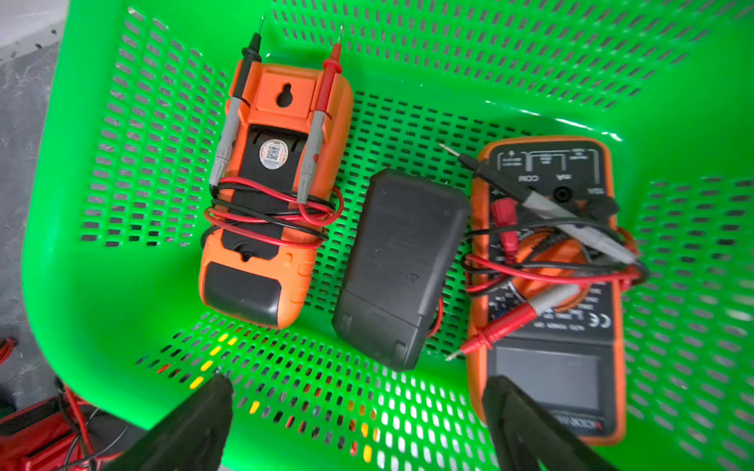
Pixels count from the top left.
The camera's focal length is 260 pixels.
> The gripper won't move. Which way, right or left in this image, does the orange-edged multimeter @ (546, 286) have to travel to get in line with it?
Left
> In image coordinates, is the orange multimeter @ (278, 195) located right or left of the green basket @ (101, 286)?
Right
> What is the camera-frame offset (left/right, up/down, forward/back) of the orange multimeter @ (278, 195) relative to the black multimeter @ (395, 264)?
Left: 7 centimetres / up: 4 centimetres / back: 0 centimetres
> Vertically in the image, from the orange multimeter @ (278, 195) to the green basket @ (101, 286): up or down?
Down
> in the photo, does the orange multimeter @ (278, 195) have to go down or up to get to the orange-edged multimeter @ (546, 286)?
Down
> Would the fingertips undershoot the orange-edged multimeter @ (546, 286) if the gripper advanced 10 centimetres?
No
